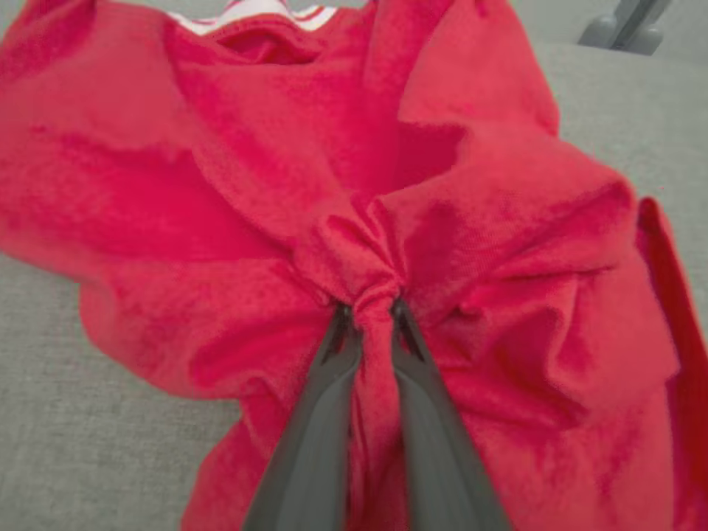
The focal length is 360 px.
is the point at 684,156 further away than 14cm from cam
yes

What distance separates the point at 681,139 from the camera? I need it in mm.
Depth: 200mm.

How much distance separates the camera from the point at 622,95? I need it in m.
I'd estimate 0.219m.

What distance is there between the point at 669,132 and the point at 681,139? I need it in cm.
I get 0.8cm.

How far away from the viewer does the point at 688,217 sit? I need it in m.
It's about 0.163m away.

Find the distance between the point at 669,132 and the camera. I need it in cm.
It's 20.2cm away.

